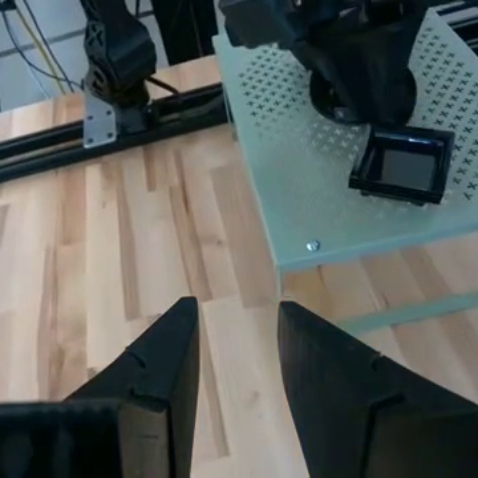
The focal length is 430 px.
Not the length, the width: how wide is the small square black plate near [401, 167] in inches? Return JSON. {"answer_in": 2.3}
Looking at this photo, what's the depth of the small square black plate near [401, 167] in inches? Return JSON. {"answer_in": 12.6}
